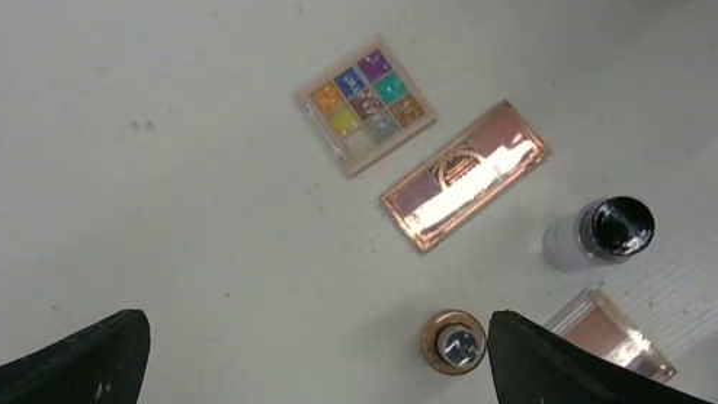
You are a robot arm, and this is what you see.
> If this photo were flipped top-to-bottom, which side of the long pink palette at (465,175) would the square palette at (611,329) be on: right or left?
Right.
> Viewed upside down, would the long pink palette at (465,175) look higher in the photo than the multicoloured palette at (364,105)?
Yes.
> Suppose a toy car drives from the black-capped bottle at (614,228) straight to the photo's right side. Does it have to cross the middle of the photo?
No.
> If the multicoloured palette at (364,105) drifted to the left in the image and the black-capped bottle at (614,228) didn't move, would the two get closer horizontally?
No.
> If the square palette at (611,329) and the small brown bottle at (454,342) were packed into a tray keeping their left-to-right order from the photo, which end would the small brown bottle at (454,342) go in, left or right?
Left.
